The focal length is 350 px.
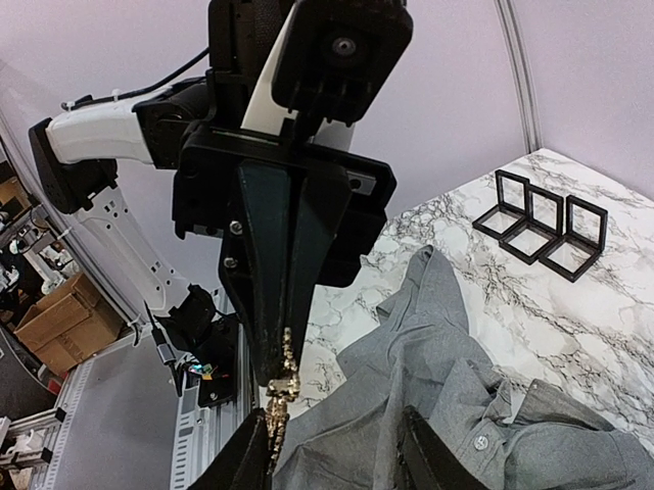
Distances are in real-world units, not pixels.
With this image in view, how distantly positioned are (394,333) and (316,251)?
288mm

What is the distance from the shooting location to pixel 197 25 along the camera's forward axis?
48.1 centimetres

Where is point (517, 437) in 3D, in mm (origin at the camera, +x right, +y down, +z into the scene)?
(153, 157, 223)

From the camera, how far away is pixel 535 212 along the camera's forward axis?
51.0 centimetres

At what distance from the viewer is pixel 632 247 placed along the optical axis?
1.213ft

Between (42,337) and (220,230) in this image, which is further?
(42,337)

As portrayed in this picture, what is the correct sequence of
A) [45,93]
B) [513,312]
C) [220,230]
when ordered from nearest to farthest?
[220,230], [513,312], [45,93]

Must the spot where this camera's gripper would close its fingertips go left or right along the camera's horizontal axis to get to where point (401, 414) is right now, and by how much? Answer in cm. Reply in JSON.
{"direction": "right", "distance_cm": 6.8}

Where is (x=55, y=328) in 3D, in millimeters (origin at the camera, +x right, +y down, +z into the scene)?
(-675, 210, 664)

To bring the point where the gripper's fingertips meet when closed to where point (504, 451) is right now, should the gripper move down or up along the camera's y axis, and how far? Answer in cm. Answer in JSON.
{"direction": "down", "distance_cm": 11.3}

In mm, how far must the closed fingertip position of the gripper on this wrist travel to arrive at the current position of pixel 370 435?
285

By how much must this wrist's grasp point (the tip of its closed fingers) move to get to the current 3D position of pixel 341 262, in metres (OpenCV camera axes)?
(0.006, -0.043, 0.085)

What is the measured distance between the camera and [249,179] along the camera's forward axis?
4.95 inches

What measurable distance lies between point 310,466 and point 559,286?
37.8cm

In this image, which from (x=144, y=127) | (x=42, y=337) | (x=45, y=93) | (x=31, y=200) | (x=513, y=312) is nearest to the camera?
(x=144, y=127)

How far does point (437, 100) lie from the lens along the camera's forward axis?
623 mm

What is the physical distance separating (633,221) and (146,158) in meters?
0.646

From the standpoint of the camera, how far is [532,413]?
0.836 feet

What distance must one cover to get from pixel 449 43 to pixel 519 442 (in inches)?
25.73

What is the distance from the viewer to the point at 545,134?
2.135ft

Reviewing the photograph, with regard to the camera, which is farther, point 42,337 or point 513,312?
point 42,337

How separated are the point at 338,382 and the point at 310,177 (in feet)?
1.156

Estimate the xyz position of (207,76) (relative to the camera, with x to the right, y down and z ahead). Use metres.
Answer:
(-0.079, -0.110, 0.202)

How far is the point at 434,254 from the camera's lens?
0.465 m

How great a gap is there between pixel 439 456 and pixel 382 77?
4.24 inches

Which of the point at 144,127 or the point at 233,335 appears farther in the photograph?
the point at 233,335

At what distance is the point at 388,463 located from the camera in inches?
10.07
